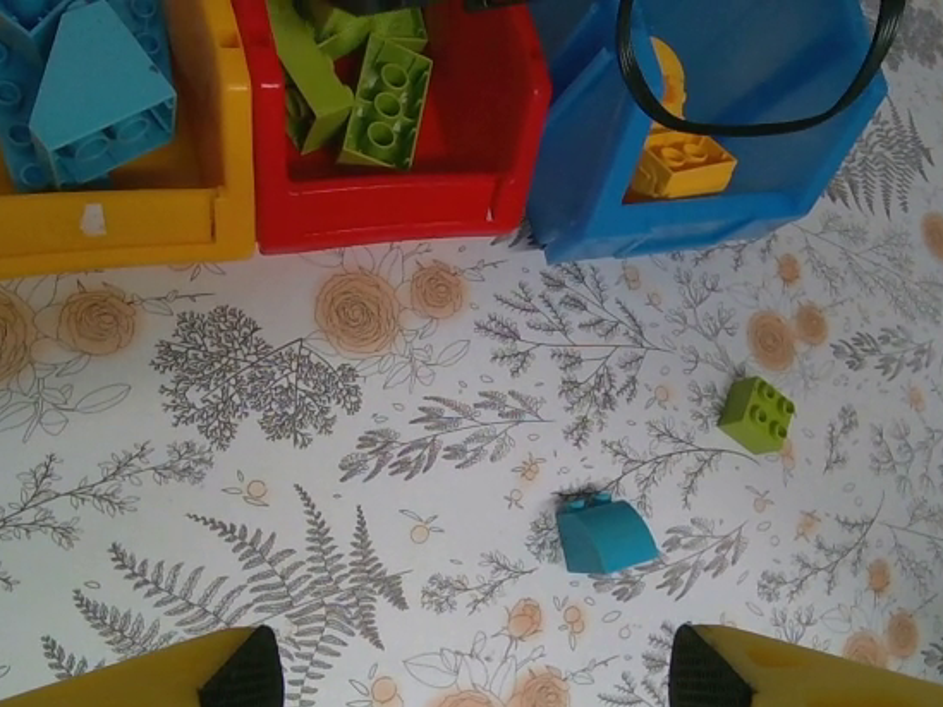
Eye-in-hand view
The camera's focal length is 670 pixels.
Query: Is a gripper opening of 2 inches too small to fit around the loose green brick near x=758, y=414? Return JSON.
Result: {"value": false}
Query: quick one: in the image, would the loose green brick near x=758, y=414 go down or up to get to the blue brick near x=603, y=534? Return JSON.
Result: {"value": "down"}
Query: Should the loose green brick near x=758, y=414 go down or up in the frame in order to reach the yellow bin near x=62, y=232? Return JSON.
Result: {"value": "up"}
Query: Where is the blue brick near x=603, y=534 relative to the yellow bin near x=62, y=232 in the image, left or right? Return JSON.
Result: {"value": "right"}
